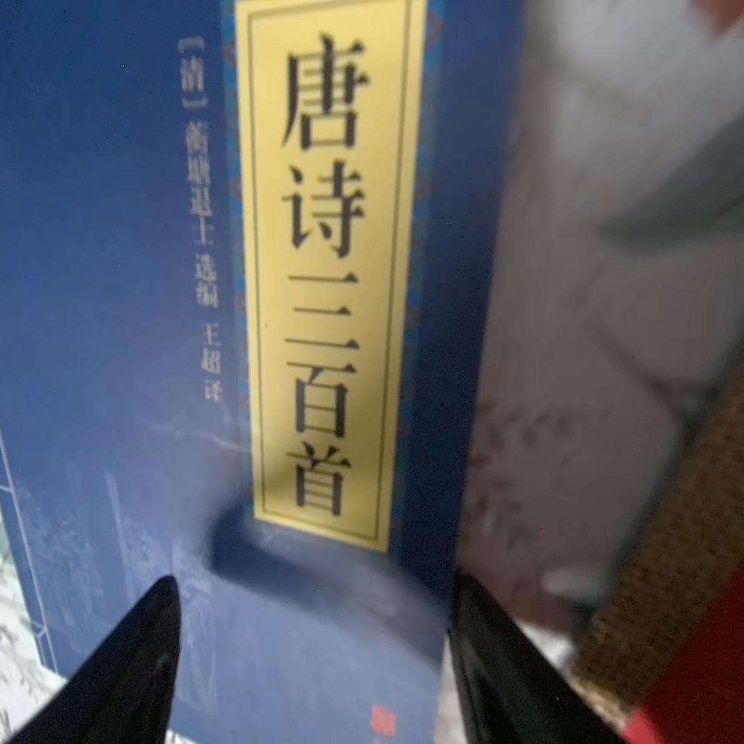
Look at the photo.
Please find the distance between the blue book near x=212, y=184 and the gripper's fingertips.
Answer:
8.7 centimetres
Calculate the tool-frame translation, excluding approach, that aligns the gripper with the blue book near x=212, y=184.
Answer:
left: 2.2 centimetres, then up: 8.1 centimetres
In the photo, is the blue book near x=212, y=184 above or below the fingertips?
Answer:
above
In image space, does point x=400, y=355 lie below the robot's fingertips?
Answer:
no
